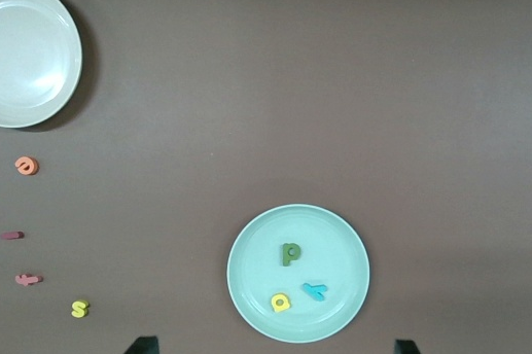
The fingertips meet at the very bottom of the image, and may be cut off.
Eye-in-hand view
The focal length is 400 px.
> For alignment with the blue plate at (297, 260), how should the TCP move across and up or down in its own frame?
It's 0.003 meters to the right and 0.070 meters down in the gripper's frame.
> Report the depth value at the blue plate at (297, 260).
0.572 meters from the camera.
